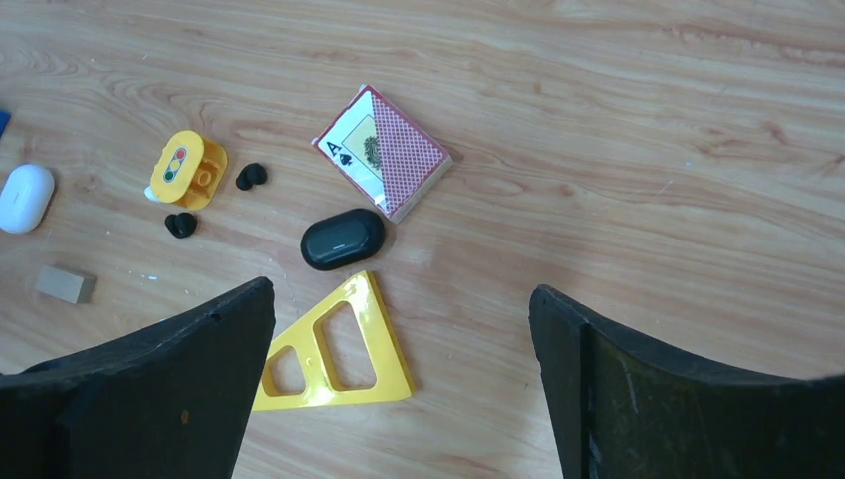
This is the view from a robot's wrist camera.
From the end effector fingertips to the white charging case @ (x=30, y=184) it is 0.436 m.
When the yellow triangle @ (x=324, y=393) and the small tan block @ (x=66, y=284) are compared by distance to the fingertips, the closer is the yellow triangle.
